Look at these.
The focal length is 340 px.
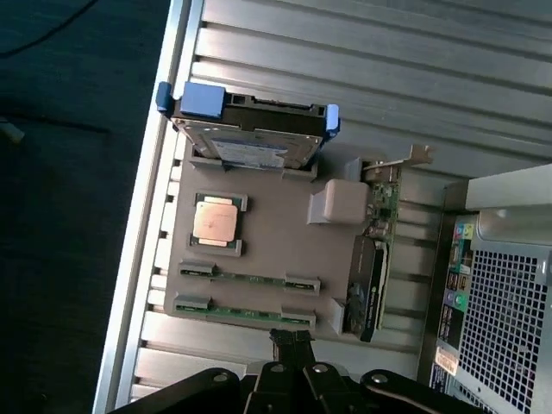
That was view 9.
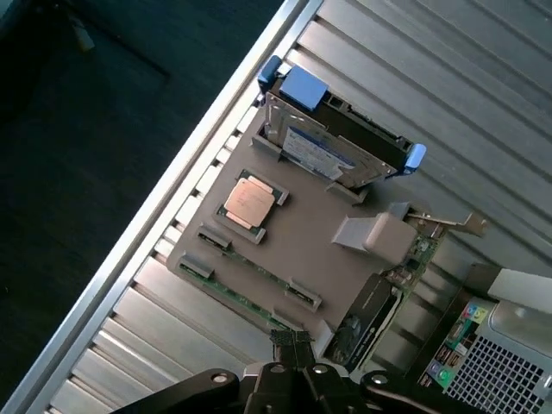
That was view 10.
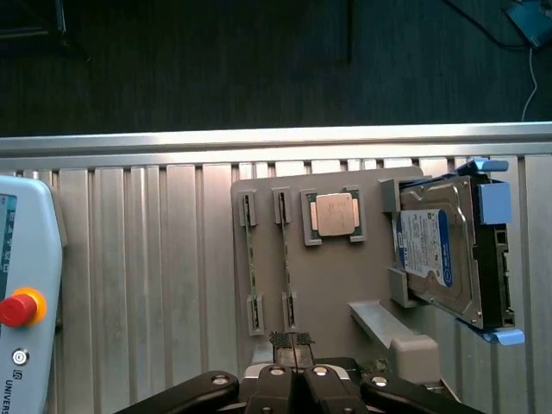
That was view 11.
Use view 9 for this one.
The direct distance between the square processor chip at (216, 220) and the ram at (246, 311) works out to 100 millimeters.
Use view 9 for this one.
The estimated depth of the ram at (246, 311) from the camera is 353 millimeters.
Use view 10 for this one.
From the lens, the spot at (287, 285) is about 353 millimeters away.
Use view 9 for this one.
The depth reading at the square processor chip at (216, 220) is 351 millimeters.
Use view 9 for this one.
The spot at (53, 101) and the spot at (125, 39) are 349 millimeters apart.
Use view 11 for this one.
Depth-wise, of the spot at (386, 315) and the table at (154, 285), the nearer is the spot at (386, 315).
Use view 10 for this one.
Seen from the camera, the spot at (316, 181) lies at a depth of 370 millimeters.
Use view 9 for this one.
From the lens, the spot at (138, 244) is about 370 millimeters away.
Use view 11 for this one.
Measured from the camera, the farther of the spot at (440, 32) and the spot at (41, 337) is the spot at (440, 32).
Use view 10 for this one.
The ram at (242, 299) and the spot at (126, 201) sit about 997 millimeters from each other.
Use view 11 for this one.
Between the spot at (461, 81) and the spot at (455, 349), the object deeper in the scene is the spot at (461, 81).
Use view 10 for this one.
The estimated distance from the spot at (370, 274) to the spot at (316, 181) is 116 millimeters.
